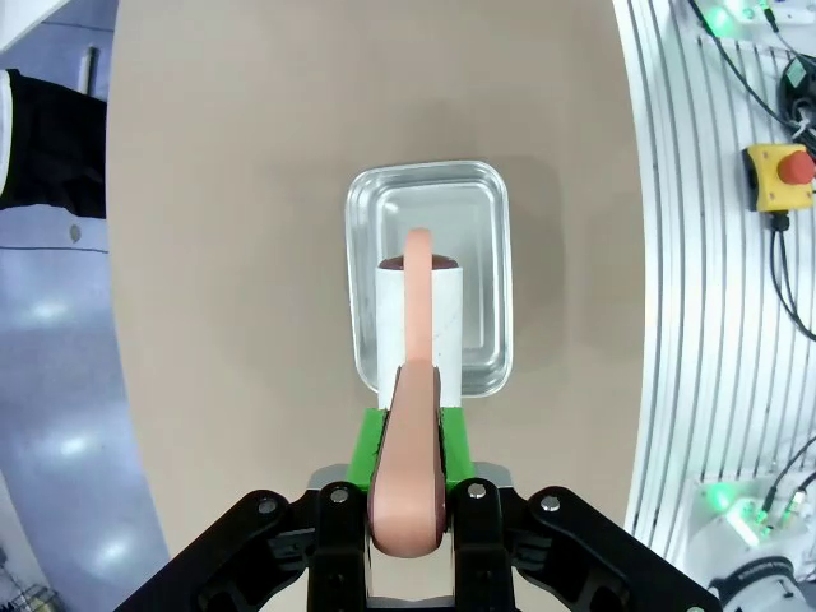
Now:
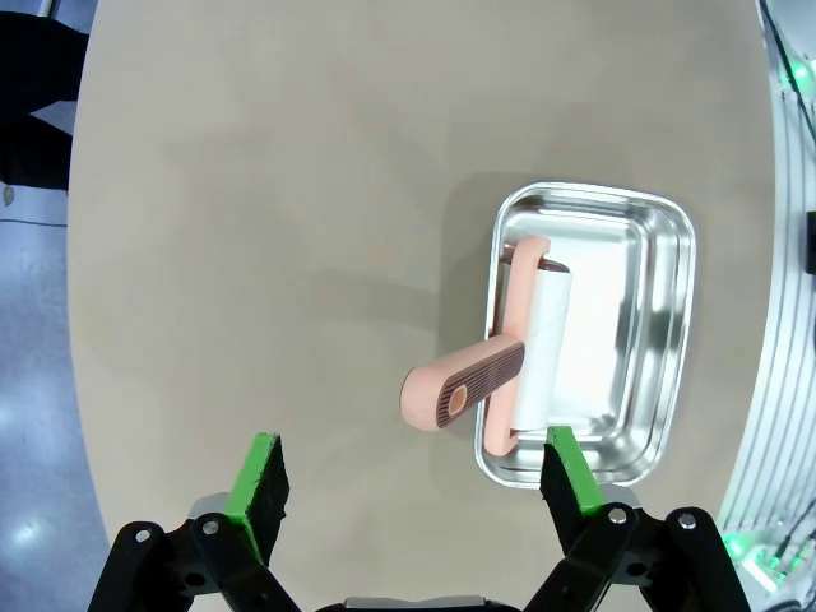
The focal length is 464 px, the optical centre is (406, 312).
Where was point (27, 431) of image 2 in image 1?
[106, 442]
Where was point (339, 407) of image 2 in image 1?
[285, 352]
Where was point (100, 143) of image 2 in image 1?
[121, 188]
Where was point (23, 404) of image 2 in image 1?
[102, 418]
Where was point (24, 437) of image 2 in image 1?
[104, 448]
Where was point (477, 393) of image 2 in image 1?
moved
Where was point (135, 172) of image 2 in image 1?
[146, 205]
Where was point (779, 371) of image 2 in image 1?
[734, 314]
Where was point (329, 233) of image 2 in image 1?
[266, 230]
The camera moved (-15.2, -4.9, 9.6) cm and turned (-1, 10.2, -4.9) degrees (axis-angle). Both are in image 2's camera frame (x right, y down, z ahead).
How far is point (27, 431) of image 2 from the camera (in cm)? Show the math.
Same point in image 1: (106, 442)
Lens distortion: too large to triangulate
Estimated depth ≈ 132.7 cm
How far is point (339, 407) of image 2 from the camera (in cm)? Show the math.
Same point in image 1: (285, 352)
Lens distortion: small
Without the rotation = (285, 352) rotated by (1, -10.2, 4.9) degrees = (189, 331)
Parallax in x = 189 − 339 = -150 px
Pixels from centre = 189 − 406 = -217 px
Depth = (focal length × move right − pixels from centre × move ahead) ÷ parallax = (464 × (-15.2) − (-217) × 9.6) ÷ (-150) = (-7052.8 − (-2083.2)) ÷ (-150) = -4969.6 ÷ (-150) = 33.1 cm
